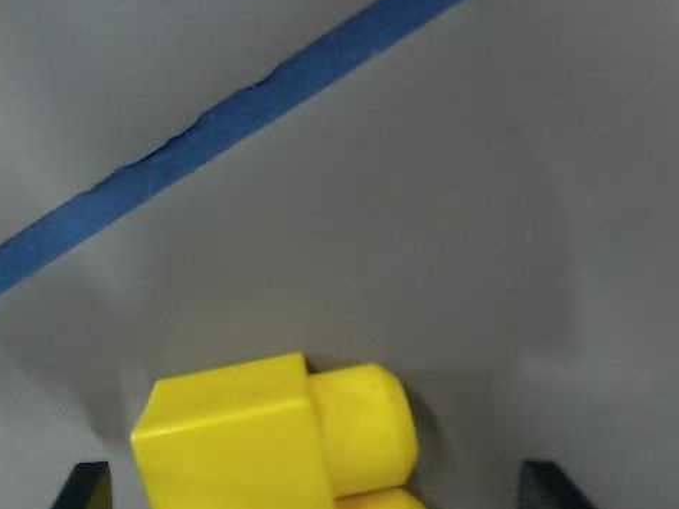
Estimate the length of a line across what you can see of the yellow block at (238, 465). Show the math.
Physical size ~ 5.7 cm
Edge pixels: (139, 465), (413, 465)
Apparent size = 413 - 139 = 274 px
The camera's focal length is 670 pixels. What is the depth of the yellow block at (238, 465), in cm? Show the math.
Depth = focal length * physical size / apparent size = 670 * 5.7 / 274 = 13.9 cm
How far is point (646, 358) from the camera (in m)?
0.162
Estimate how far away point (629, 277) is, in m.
0.159
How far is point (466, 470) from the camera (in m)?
0.167
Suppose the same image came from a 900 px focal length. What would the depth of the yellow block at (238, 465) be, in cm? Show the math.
Depth = focal length * physical size / apparent size = 900 * 5.7 / 274 = 18.7 cm
